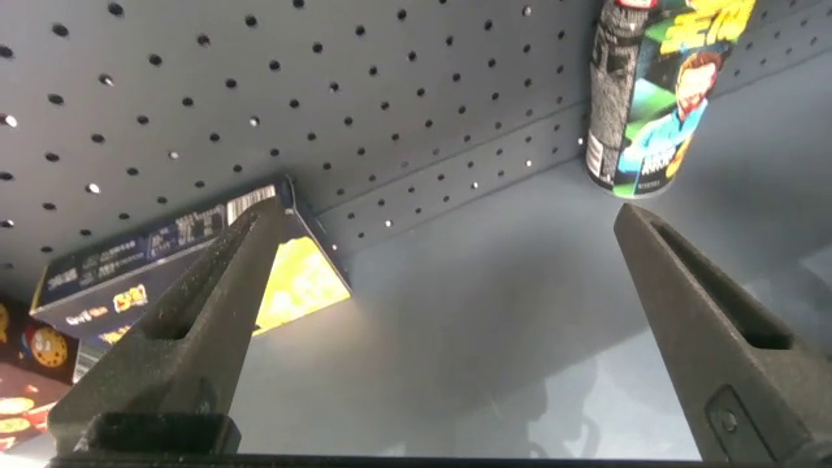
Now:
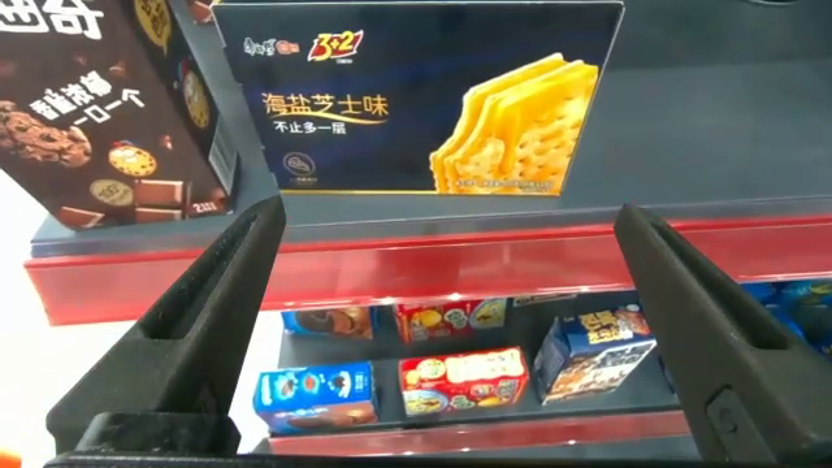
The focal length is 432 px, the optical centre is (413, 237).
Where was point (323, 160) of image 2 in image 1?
out of view
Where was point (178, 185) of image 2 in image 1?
out of view
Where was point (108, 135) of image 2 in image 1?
out of view
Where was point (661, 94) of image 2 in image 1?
[547, 439]
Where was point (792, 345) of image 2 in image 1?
on the gripper
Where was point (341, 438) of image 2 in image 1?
out of view
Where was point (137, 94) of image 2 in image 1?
out of view
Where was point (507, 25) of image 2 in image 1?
out of view
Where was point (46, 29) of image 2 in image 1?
out of view
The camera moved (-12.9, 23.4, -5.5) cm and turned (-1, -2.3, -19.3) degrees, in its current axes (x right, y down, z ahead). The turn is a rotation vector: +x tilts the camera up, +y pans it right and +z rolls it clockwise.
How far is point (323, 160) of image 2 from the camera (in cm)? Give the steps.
In image 1: out of view, so can't triangulate
Estimated depth ≈ 23.3 cm
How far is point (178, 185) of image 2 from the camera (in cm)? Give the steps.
In image 1: out of view, so can't triangulate
Estimated depth ≈ 22.6 cm
